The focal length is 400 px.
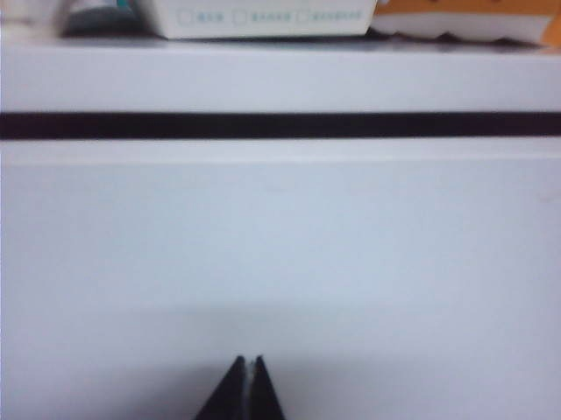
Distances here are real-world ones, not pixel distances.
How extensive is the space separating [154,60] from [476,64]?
0.337 feet

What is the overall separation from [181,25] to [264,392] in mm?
170

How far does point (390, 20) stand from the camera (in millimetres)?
282

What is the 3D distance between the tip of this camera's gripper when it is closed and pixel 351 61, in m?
0.096

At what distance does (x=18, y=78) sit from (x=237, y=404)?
4.40 inches

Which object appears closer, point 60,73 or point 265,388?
point 265,388

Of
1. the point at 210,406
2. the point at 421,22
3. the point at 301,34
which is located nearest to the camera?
the point at 210,406

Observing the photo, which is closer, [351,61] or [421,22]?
[351,61]

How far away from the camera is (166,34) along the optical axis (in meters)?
0.190

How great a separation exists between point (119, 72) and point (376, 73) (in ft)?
0.262

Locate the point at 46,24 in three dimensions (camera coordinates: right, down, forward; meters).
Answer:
(-0.113, -0.087, 0.186)

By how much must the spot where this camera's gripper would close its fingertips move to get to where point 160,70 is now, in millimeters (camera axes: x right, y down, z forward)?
(-29, -81, 27)

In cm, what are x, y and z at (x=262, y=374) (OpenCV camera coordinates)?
(-0.6, 3.6, 8.8)

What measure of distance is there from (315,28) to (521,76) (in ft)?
0.356

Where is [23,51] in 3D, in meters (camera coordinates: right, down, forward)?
(-0.077, -0.047, 0.116)

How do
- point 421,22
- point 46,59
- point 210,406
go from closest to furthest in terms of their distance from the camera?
1. point 210,406
2. point 46,59
3. point 421,22

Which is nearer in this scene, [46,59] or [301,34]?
[46,59]

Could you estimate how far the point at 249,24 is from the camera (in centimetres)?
19.5

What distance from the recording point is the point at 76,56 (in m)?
0.118

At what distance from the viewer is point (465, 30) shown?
0.245 metres

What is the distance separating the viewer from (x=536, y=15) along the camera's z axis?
0.696ft

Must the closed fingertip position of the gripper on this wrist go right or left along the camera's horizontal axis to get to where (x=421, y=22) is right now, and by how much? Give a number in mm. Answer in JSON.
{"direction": "right", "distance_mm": 98}

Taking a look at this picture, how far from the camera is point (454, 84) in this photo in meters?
0.133

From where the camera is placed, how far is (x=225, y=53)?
122 mm

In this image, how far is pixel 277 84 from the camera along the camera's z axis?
0.127m
